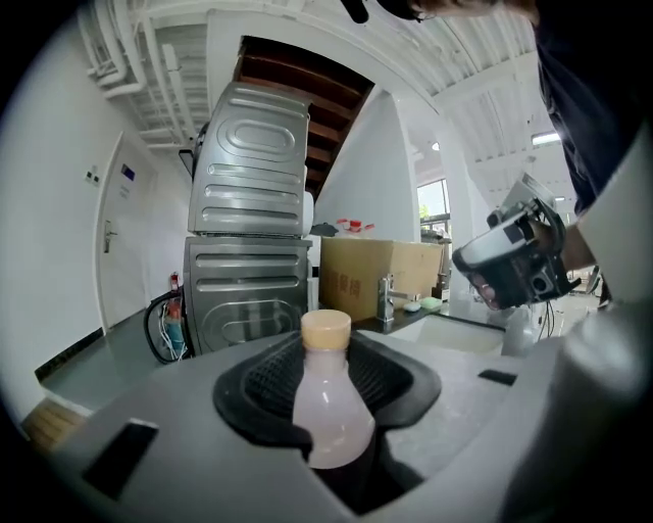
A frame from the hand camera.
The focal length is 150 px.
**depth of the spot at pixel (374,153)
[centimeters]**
130.7 centimeters

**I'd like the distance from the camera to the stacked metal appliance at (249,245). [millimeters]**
575 millimeters

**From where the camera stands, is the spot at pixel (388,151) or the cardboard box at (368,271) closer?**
the cardboard box at (368,271)

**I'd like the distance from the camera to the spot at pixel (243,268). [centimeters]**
56.6 centimeters

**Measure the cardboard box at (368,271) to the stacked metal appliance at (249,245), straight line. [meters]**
0.505 meters

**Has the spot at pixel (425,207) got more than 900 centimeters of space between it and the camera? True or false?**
false

